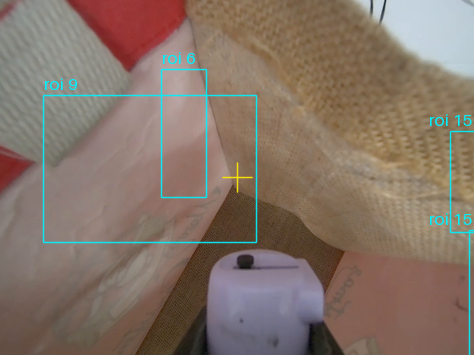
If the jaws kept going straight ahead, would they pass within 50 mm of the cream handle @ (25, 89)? No.
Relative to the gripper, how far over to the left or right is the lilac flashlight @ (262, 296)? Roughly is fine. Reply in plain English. 1 mm to the right, approximately.
